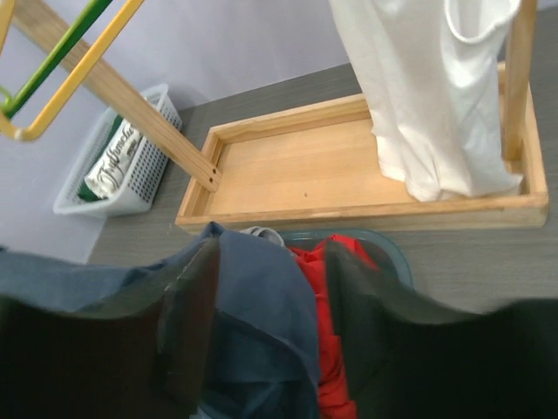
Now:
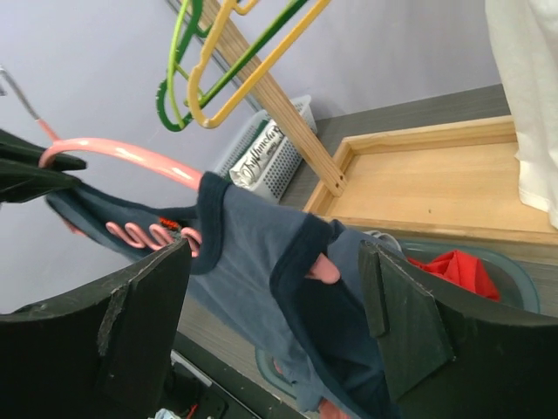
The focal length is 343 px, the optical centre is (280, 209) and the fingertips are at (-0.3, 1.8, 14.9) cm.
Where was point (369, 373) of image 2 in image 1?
[268, 390]
